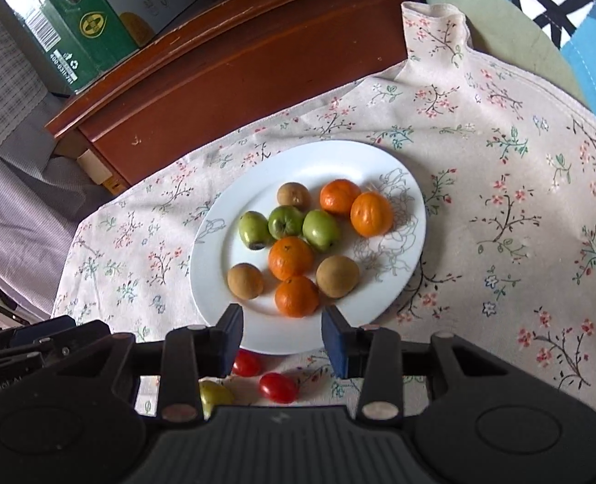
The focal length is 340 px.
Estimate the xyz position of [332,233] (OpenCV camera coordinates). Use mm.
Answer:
(25, -6, 245)

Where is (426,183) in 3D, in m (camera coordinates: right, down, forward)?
(0.106, -0.047, 0.264)

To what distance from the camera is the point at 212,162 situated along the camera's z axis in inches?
15.23

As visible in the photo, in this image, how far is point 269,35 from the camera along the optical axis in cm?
31.0

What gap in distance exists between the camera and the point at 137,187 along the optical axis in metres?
0.439

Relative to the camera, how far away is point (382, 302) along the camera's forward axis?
0.692ft

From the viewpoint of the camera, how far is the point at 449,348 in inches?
3.14

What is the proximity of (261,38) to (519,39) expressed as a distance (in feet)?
0.827

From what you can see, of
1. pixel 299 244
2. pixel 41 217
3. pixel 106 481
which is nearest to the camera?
pixel 106 481

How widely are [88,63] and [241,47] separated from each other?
176mm

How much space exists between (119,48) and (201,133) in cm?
15.1

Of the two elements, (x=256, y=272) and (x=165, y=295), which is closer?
(x=256, y=272)

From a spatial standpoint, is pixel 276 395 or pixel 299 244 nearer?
pixel 276 395

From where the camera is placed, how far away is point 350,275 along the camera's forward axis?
0.222 meters

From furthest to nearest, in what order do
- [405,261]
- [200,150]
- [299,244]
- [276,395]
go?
[200,150] → [299,244] → [405,261] → [276,395]

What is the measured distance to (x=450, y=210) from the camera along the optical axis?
24.1cm

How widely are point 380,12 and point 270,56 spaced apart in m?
0.132

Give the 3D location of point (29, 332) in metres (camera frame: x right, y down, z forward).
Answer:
(-0.190, 0.067, 0.181)

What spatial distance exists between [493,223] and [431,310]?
0.084 metres

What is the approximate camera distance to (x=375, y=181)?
27.5 centimetres

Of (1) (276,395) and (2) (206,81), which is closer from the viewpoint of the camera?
(1) (276,395)

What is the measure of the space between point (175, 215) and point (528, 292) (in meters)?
0.346

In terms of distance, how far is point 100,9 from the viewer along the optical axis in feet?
0.795
